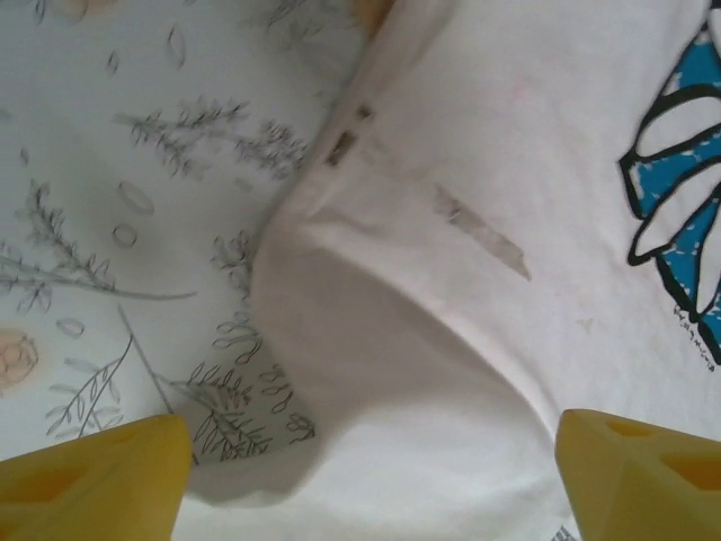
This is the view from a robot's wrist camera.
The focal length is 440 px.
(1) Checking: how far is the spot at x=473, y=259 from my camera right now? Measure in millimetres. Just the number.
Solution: 185
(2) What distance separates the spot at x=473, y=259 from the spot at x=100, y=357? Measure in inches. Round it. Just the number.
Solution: 6
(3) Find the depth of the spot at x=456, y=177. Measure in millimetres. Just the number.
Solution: 174
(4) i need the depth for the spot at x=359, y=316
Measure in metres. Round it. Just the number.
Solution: 0.17
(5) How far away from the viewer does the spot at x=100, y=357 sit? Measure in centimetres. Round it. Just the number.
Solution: 13
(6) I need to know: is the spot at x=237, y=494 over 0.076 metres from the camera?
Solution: yes
